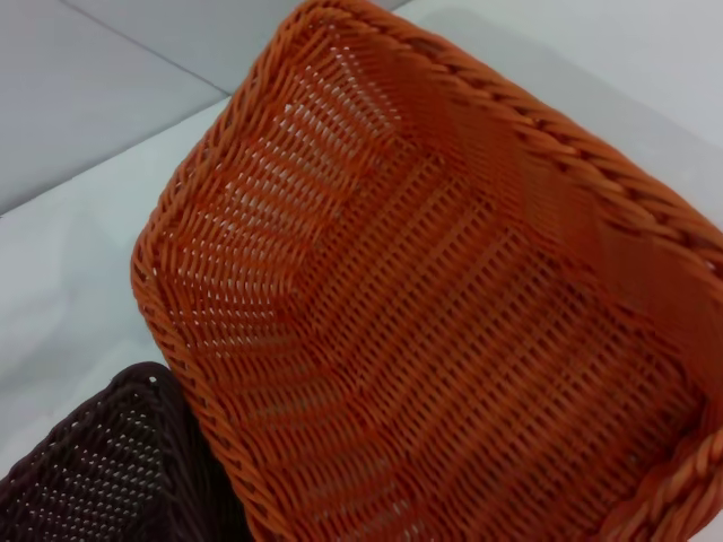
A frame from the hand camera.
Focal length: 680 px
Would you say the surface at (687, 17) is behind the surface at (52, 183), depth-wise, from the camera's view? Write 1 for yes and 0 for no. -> 0
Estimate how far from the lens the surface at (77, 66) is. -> 0.531 meters.
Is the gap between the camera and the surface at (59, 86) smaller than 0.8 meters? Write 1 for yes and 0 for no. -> 1
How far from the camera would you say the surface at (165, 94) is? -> 0.563 meters.
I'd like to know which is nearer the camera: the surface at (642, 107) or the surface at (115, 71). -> The surface at (642, 107).
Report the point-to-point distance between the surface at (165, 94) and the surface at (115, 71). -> 0.043 meters.
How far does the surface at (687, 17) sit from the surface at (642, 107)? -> 0.061 meters.
